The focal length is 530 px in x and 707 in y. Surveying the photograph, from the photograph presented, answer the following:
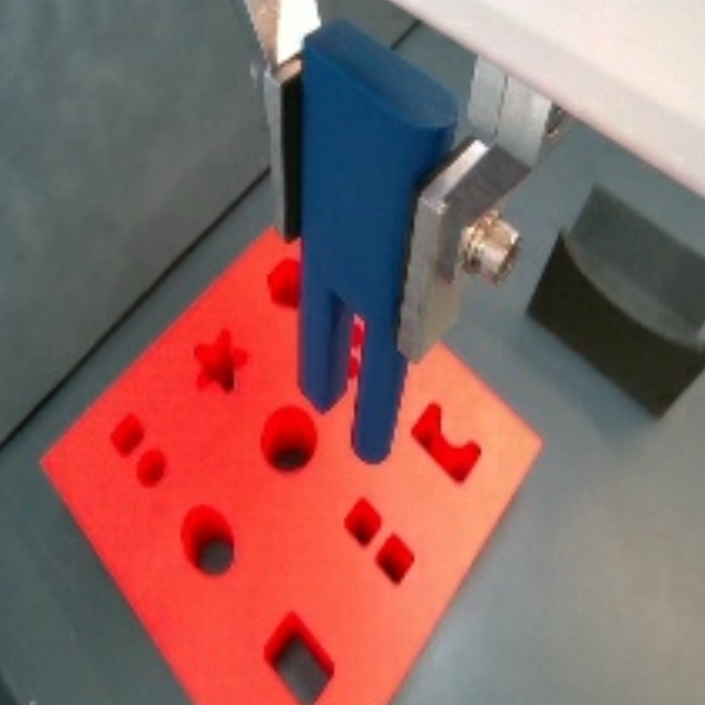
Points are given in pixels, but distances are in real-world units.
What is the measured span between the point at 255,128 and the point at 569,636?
39.9cm

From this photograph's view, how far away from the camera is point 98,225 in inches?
15.81

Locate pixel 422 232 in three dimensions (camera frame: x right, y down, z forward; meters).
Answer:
(0.015, -0.020, 0.116)

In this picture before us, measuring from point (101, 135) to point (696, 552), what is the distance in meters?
0.495

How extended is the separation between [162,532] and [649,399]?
0.362 metres

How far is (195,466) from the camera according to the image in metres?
0.324

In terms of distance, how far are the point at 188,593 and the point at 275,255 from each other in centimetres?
19.3

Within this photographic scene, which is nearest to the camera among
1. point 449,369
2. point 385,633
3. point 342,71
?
point 342,71

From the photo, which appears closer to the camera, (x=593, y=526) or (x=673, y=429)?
(x=593, y=526)

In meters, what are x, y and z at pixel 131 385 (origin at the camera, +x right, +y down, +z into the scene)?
(-0.149, 0.017, 0.345)

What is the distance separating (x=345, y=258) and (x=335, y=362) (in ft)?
0.131

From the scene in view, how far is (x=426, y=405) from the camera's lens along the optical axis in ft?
1.153

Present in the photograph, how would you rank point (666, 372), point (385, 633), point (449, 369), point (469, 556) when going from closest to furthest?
point (385, 633) < point (469, 556) < point (449, 369) < point (666, 372)

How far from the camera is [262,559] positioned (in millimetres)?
304

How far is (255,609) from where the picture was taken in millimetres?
291

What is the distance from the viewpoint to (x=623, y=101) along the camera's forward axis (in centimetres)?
7.1

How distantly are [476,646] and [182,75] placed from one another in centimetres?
40.0

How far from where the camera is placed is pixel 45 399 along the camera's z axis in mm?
391

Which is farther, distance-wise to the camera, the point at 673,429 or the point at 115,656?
the point at 673,429

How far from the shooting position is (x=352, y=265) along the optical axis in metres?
0.144

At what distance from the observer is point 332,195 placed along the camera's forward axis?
13.9 centimetres

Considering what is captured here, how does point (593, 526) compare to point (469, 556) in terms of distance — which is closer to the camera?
point (469, 556)

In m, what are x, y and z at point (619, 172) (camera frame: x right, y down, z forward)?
(0.261, -0.133, 0.526)
